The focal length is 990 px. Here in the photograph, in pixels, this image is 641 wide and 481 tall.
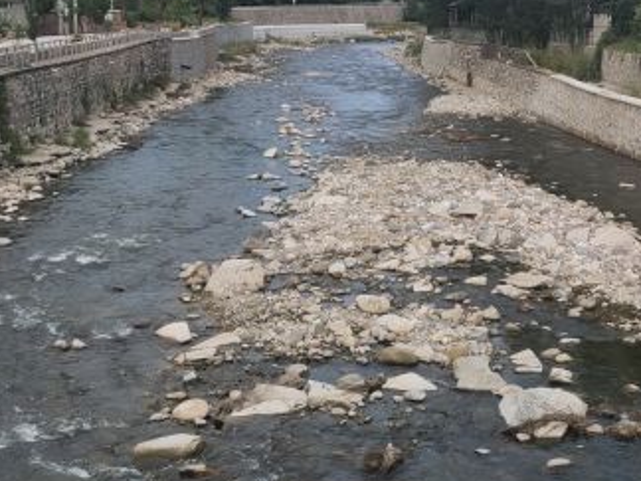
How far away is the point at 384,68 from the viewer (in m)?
61.4

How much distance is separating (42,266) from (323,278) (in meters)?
4.56

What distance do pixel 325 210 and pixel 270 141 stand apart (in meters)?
11.1

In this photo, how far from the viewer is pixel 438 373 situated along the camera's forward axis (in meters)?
11.5

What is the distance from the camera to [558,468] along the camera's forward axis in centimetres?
926

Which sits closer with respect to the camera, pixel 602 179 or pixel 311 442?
pixel 311 442

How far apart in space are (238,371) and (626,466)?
4395 mm

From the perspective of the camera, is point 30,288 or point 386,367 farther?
point 30,288

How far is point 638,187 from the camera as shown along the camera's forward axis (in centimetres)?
2291

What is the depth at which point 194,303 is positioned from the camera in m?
14.0

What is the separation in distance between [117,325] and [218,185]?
32.9ft

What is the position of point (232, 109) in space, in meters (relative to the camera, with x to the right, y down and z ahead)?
(-3.50, -5.22, 39.17)

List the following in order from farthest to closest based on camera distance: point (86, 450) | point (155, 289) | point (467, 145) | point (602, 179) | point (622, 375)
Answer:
point (467, 145) → point (602, 179) → point (155, 289) → point (622, 375) → point (86, 450)

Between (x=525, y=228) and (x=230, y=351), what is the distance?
7626 mm

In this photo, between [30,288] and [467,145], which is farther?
[467,145]

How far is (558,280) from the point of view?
14956 mm

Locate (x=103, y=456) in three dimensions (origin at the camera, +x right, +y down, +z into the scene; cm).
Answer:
(-202, 199, 950)

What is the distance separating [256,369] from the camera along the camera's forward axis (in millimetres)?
11590

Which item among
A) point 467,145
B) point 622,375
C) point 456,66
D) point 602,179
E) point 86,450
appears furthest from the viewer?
point 456,66

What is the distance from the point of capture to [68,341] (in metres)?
12.4

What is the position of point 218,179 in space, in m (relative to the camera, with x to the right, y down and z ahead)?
(-2.43, -1.49, 23.65)

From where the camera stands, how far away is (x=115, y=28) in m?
61.5

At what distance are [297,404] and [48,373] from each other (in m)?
3.06
